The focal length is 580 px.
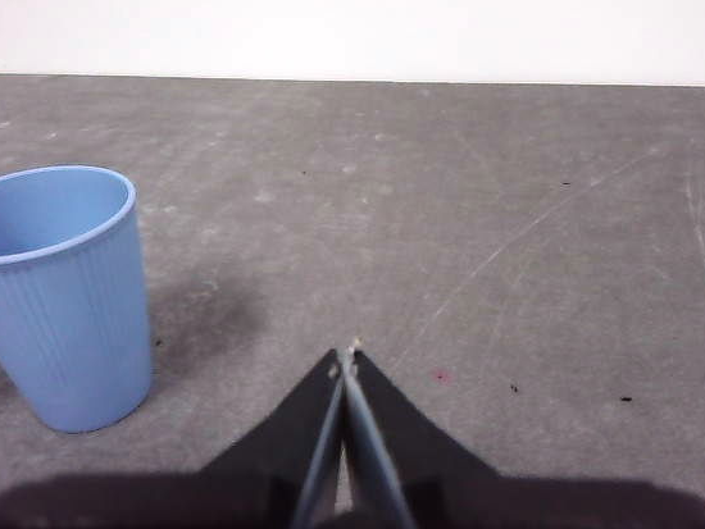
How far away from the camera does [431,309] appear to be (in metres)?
0.343

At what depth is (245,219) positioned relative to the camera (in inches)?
17.36

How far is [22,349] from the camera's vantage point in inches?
9.26

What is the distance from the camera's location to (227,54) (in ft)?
2.370

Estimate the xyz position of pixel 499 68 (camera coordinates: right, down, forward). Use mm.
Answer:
(174, -233, 686)

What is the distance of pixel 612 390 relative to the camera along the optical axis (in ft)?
0.941

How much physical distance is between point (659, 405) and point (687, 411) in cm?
1.2

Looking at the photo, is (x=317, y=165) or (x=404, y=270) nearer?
(x=404, y=270)

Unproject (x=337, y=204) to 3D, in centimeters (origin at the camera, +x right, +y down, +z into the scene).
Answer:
(-1.2, -4.8, 45.6)

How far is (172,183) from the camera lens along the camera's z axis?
497 mm

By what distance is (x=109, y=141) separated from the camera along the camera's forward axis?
0.580 m

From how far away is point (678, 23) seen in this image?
63.1cm

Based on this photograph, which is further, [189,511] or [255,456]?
[255,456]

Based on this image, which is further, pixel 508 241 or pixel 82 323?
pixel 508 241

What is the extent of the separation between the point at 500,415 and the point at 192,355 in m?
0.164

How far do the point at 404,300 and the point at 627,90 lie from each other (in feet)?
1.556

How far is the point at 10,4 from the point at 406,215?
0.626m

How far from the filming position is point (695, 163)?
49.6 cm

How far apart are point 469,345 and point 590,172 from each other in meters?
0.250

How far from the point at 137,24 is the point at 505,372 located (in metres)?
0.648

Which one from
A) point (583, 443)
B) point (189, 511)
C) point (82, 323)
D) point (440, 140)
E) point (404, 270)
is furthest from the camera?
point (440, 140)

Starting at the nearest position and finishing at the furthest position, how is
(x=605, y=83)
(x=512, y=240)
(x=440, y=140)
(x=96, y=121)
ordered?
(x=512, y=240), (x=440, y=140), (x=96, y=121), (x=605, y=83)

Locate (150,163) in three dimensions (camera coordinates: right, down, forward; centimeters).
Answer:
(-18.8, -9.5, 53.5)
